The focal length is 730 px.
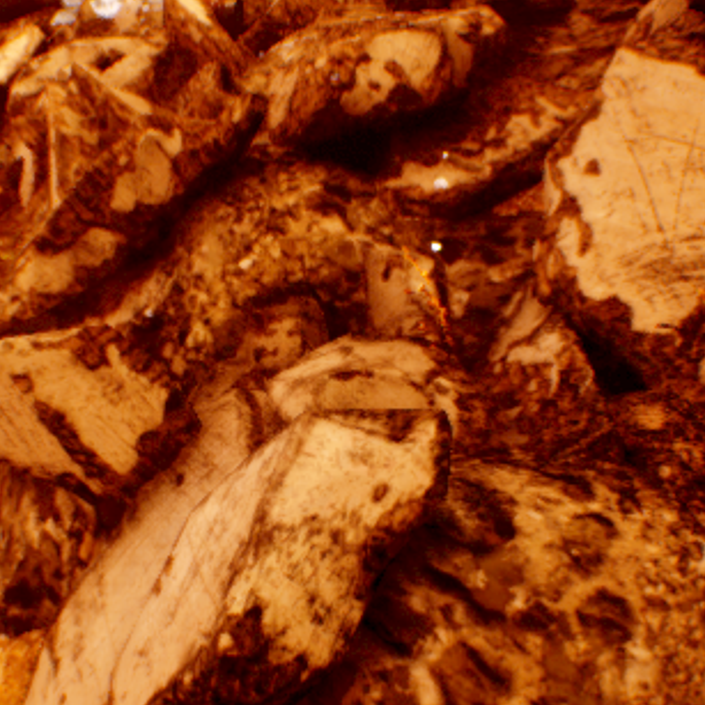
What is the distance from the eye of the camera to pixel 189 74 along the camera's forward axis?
8.55m

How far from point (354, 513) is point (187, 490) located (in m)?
1.73

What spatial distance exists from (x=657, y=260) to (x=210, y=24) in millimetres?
5639

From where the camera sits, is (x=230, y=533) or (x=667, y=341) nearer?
(x=230, y=533)

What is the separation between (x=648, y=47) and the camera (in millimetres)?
4700

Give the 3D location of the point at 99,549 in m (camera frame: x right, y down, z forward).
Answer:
(-1.59, 1.25, 4.40)

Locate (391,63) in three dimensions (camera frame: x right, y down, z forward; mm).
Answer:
(247, -2000, 5477)

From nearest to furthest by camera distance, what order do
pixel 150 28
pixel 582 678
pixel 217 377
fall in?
pixel 582 678 → pixel 217 377 → pixel 150 28

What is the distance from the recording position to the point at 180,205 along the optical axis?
5451mm

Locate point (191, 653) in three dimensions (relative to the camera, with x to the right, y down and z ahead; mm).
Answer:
(-632, 1182, 2717)

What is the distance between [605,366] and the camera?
172 inches

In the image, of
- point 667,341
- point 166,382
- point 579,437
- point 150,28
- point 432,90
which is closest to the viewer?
point 579,437

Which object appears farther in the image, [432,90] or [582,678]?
[432,90]

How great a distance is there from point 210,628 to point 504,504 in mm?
1419

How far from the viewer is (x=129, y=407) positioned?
431cm

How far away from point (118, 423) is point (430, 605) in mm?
2240

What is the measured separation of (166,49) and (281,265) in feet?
15.0

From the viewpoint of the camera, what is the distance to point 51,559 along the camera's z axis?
4.56 metres

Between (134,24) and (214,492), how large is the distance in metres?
8.56

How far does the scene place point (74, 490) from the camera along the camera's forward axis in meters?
4.51

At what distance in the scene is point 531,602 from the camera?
10.0 feet

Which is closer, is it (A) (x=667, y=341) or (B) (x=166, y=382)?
(A) (x=667, y=341)

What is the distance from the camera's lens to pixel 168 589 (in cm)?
330
